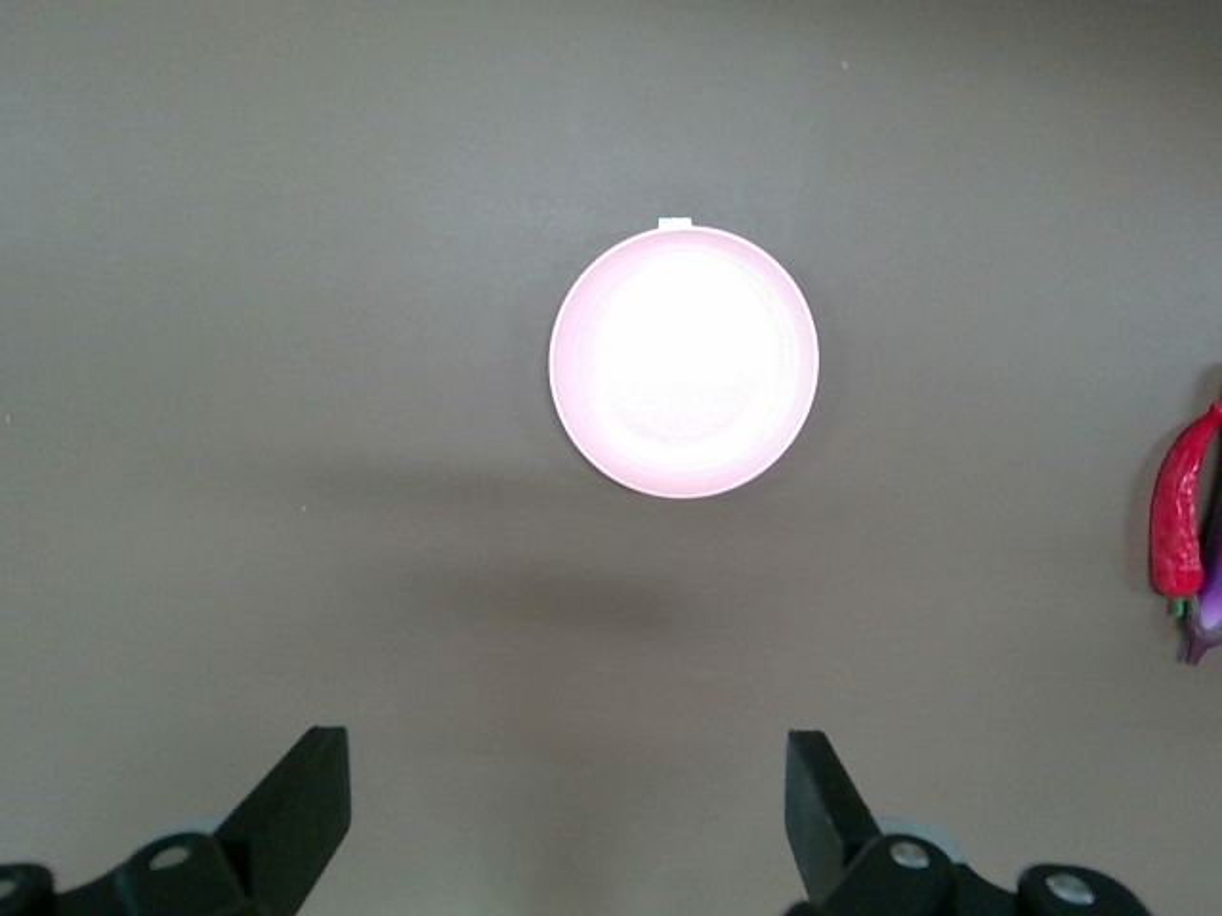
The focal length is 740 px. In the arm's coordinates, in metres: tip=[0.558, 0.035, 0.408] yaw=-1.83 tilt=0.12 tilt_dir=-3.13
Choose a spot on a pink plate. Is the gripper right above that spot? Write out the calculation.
Pink plate: at (684, 344)
Going straight down, the gripper lands at: (585, 440)
Error right in the image ≈ 0.077 m
Error up in the image ≈ 0.068 m
Image right, in the arm's axes = (cos(yaw), sin(yaw)) = (cos(-1.83), sin(-1.83)) = (-0.256, -0.967)
Image up, in the arm's axes = (-sin(yaw), cos(yaw)) = (0.967, -0.256)
Move = error right * image right + error up * image up = 0.077 * (-0.256, -0.967) + 0.068 * (0.967, -0.256) = (0.046, -0.092) m
Target = tip + move = (0.558, 0.035) + (0.046, -0.092) = (0.604, -0.057) m
Distance to move = sqrt(0.046^2 + (-0.092)^2) = 0.103 m
Lined up (within 0.02 m)? 0.103 >= 0.02, so no
